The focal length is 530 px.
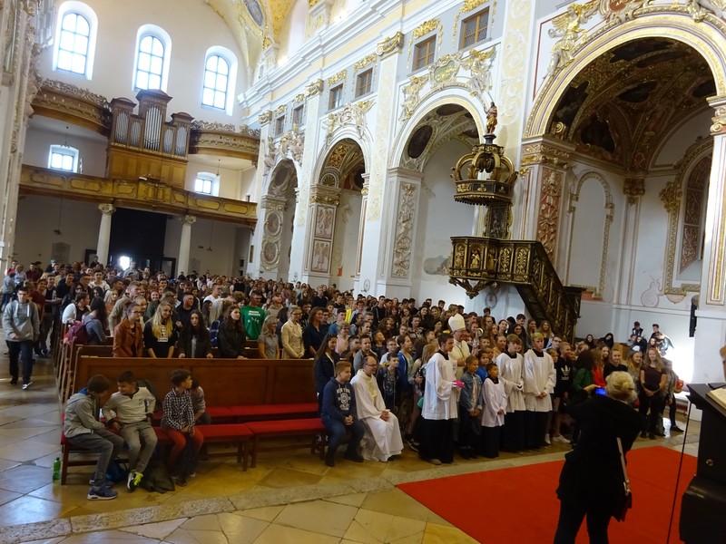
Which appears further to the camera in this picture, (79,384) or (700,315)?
(700,315)

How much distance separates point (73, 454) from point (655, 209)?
12659mm

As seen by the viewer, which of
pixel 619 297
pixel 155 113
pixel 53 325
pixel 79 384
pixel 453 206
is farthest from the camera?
pixel 155 113

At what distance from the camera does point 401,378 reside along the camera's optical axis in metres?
6.61

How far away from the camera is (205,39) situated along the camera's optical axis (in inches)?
1011

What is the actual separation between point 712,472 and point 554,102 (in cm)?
905

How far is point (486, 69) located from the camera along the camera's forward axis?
12.1 m

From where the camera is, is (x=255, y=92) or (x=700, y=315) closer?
(x=700, y=315)

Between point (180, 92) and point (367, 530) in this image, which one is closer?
point (367, 530)

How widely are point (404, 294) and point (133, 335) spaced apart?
974 cm

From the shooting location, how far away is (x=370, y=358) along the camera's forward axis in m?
5.84

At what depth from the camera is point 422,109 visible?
13.8m

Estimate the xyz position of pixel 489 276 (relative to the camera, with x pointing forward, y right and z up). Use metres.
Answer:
(10.47, 2.49, -0.10)

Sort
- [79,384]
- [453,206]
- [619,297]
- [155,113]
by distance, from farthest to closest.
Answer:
1. [155,113]
2. [453,206]
3. [619,297]
4. [79,384]

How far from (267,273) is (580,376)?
17.4 meters

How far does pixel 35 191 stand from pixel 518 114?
688 inches

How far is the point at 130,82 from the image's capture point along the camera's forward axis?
24000 millimetres

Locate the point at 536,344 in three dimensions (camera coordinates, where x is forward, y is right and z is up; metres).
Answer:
(7.04, 2.30, -0.96)

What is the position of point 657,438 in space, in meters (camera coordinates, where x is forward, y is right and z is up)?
(7.86, 4.35, -2.46)

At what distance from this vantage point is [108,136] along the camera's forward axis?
22781 mm

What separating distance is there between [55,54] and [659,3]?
22.7 metres

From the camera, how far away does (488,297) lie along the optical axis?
1128 cm

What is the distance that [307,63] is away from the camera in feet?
65.7
